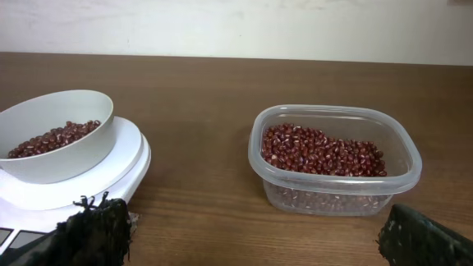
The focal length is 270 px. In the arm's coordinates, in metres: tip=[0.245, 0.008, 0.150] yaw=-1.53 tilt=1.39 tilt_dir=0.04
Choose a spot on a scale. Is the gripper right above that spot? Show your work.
Scale: at (37, 205)
Going straight down, the gripper lands: below the image
Error right in the image ~ -0.214 m
Error up in the image ~ 0.099 m
Image right, in the arm's axes = (cos(yaw), sin(yaw)) = (cos(-1.53), sin(-1.53)) = (0.041, -0.999)
Image up, in the arm's axes = (-sin(yaw), cos(yaw)) = (0.999, 0.041)
Move = error right * image right + error up * image up = -0.214 * (0.041, -0.999) + 0.099 * (0.999, 0.041) = (0.090, 0.218) m
Goal = tip + move = (0.245, 0.008) + (0.090, 0.218) = (0.335, 0.226) m
Distance to move = sqrt(0.090**2 + 0.218**2) = 0.236 m
Lined up (within 0.02 m)? 0.236 >= 0.02, so no
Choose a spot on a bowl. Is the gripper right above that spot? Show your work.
Bowl: at (41, 114)
Going straight down, the gripper lands: below the image
Error right in the image ~ -0.258 m
Error up in the image ~ 0.196 m
Image right, in the arm's axes = (cos(yaw), sin(yaw)) = (cos(-1.53), sin(-1.53)) = (0.041, -0.999)
Image up, in the arm's axes = (-sin(yaw), cos(yaw)) = (0.999, 0.041)
Move = error right * image right + error up * image up = -0.258 * (0.041, -0.999) + 0.196 * (0.999, 0.041) = (0.185, 0.266) m
Goal = tip + move = (0.245, 0.008) + (0.185, 0.266) = (0.430, 0.274) m
Distance to move = sqrt(0.185**2 + 0.266**2) = 0.324 m
Lined up (within 0.02 m)? 0.324 >= 0.02, so no
